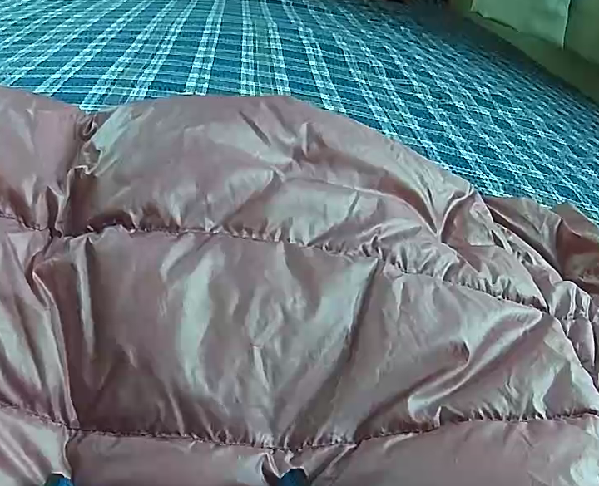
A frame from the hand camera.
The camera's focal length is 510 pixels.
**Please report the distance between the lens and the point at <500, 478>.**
0.112 m

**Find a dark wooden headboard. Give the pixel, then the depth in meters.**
No dark wooden headboard in view

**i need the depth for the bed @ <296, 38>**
0.527 m

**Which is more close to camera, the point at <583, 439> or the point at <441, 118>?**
The point at <583, 439>

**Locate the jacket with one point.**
<171, 304>

